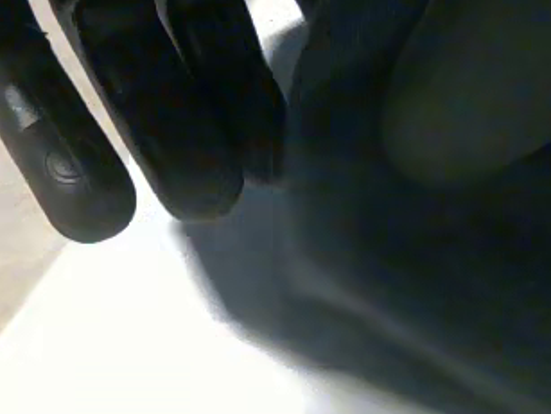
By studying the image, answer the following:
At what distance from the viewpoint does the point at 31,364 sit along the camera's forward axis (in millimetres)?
467

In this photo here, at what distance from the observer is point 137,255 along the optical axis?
1.471 feet

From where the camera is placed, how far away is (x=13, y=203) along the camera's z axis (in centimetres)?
56.4

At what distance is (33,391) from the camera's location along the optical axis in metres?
0.43
